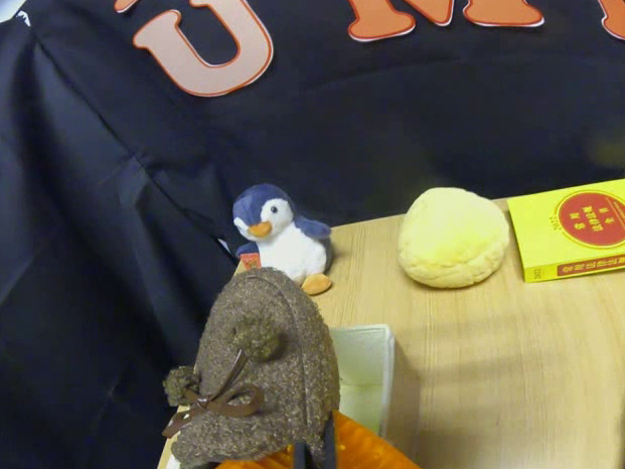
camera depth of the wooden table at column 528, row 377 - 11.6 inches
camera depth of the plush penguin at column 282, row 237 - 20.6 inches
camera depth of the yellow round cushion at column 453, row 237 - 15.8 inches
